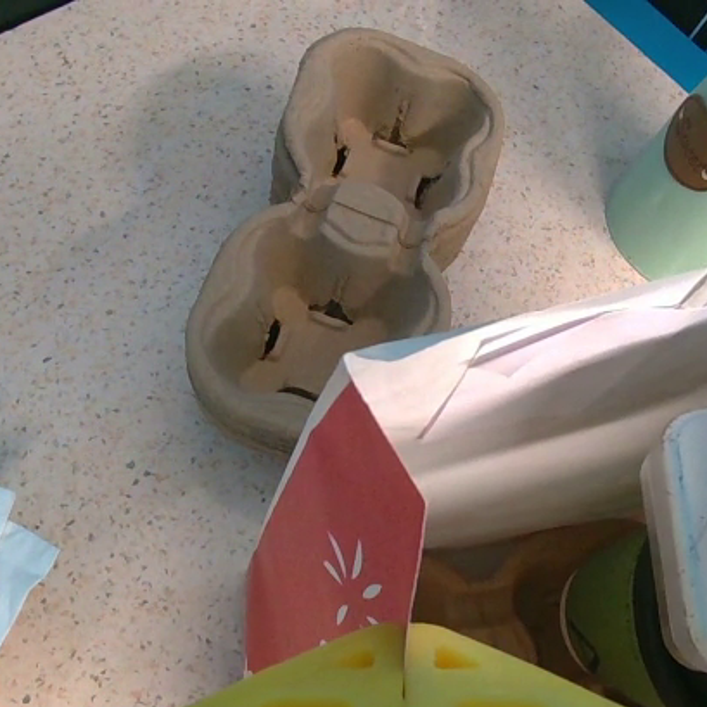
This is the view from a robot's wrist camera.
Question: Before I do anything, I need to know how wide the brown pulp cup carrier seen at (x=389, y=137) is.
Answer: Roughly 8.8 cm

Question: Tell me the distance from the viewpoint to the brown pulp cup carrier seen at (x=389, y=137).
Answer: Roughly 36.4 cm

